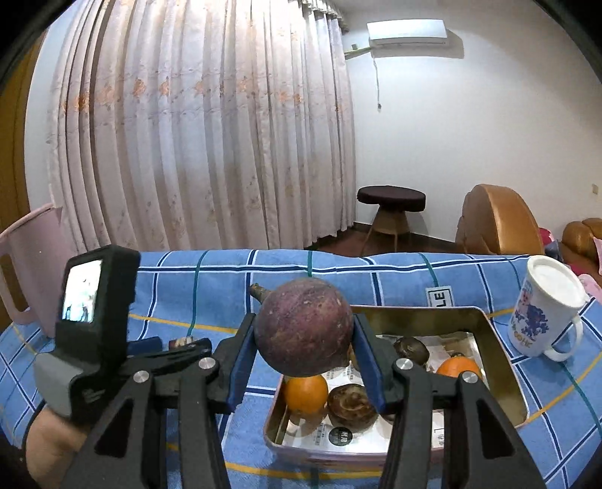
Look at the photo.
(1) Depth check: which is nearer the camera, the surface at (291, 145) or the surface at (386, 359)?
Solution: surface at (386, 359)
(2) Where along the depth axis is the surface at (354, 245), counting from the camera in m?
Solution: 2.15
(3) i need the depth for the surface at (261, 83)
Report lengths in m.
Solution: 1.11
